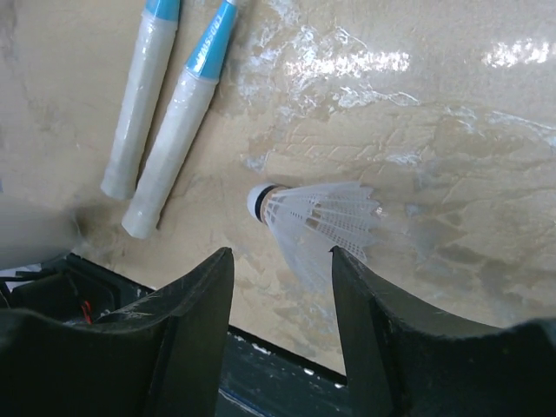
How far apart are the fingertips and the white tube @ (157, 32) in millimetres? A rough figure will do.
197
